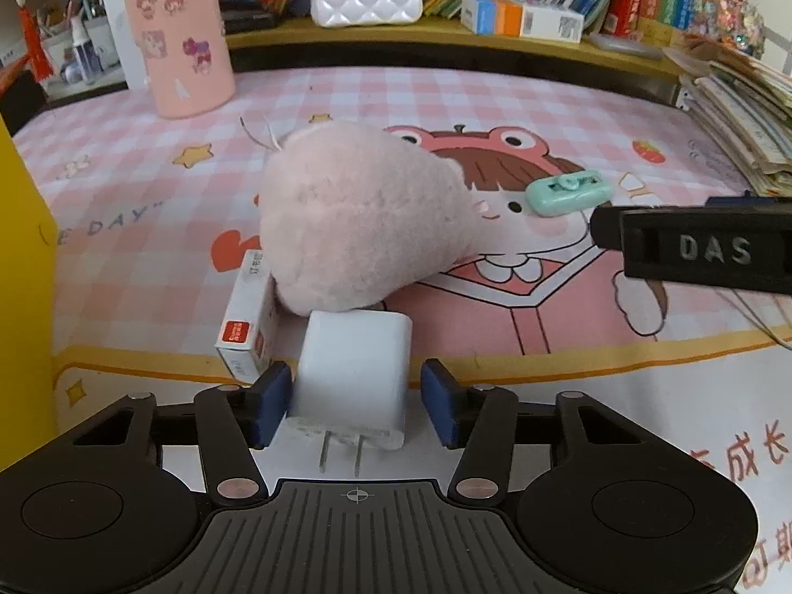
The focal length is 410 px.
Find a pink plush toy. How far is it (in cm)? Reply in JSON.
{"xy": [357, 217], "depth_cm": 13.9}
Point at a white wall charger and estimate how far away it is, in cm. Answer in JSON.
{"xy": [352, 375], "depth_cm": 13.6}
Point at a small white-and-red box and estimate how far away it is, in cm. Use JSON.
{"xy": [251, 318], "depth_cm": 15.8}
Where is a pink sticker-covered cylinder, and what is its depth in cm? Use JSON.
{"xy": [177, 36], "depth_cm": 28.9}
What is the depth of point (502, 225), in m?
0.233
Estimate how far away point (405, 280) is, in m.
0.163
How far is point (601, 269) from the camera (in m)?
0.208
